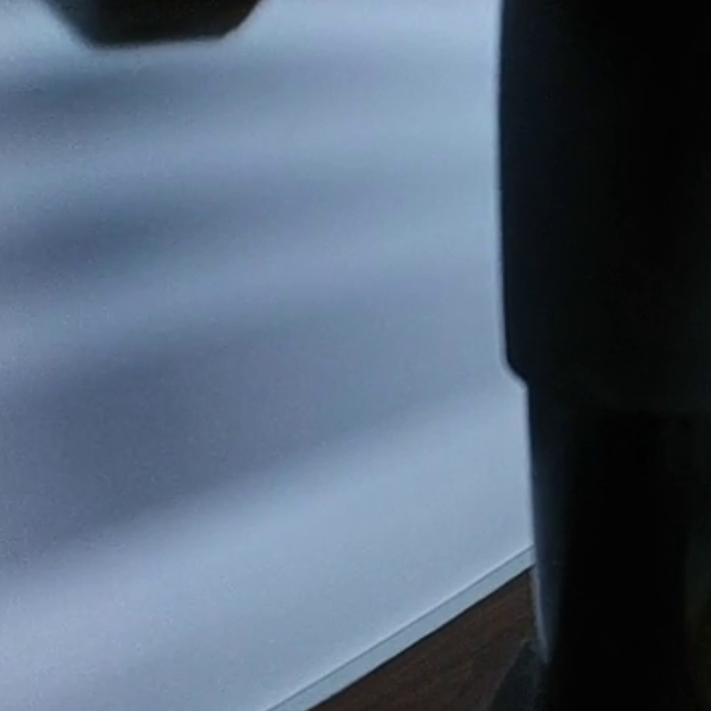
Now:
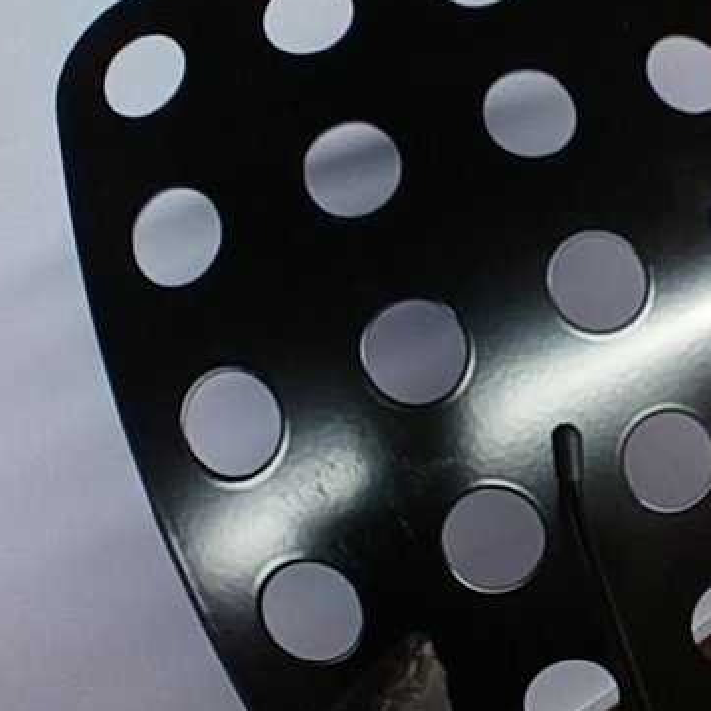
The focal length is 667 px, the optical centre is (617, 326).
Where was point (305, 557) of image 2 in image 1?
out of view
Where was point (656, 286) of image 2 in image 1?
out of view
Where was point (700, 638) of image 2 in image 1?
out of view
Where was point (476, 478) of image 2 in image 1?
out of view
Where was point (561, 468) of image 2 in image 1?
out of view
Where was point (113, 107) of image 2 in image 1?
out of view
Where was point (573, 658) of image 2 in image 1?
out of view
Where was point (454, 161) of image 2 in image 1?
out of view
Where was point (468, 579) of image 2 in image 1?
out of view
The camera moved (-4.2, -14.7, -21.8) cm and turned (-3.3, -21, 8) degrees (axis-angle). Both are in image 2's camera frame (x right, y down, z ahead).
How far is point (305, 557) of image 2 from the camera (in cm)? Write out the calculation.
Match in image 1: out of view, so can't triangulate
Depth ≈ 12.2 cm
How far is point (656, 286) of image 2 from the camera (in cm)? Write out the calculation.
Match in image 1: out of view, so can't triangulate
Depth ≈ 15.1 cm
